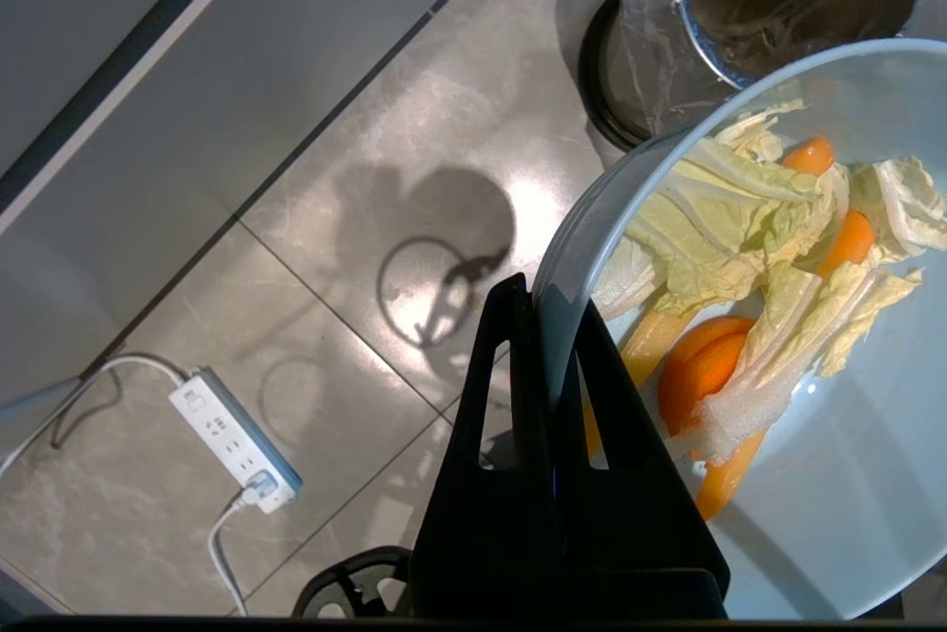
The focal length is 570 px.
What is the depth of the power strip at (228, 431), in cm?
76.6
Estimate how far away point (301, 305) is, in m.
0.763
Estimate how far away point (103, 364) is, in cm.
75.9
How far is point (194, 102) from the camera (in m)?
0.389
